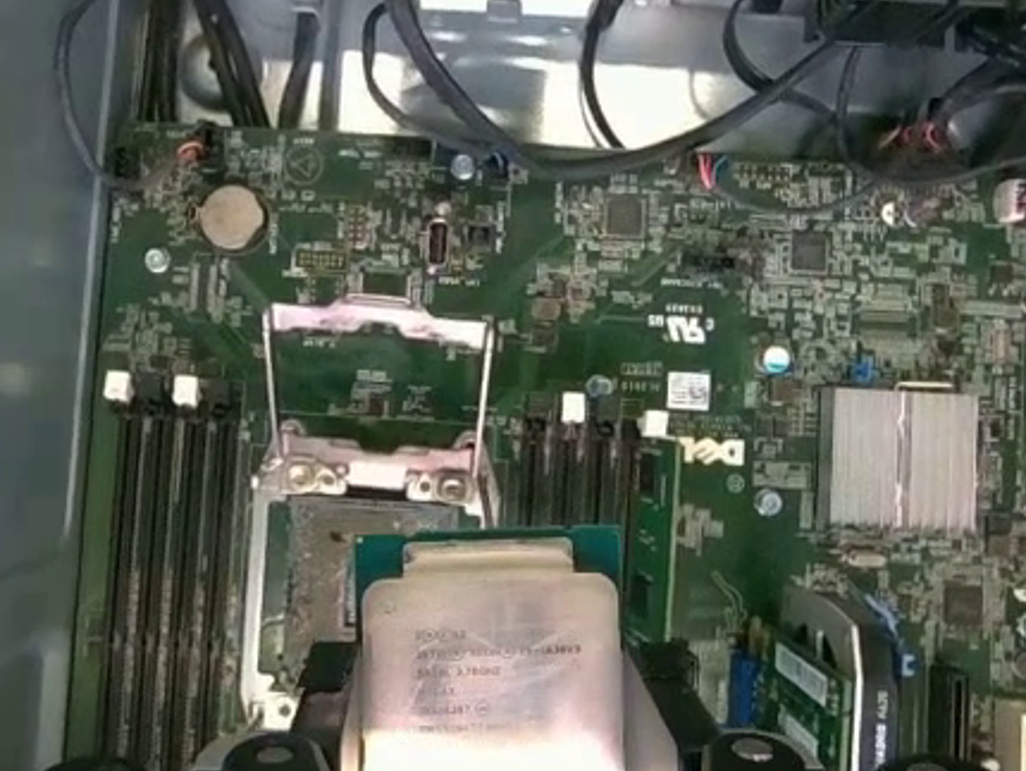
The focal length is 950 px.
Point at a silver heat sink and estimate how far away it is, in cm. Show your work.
Position in the image: (903, 457)
Edge pixels: (820, 458), (978, 461)
Size in pixels = √((978 - 820)² + (461 - 458)²) = 158 px
Real size ≈ 4.7 cm
Distance = focal length · real size / size in pixels = 950 · 4.7 / 158 = 28.3 cm
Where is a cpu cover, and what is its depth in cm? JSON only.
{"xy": [378, 318], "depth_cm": 25.6}
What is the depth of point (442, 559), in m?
0.16
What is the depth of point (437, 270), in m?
0.30
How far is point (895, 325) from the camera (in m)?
0.29
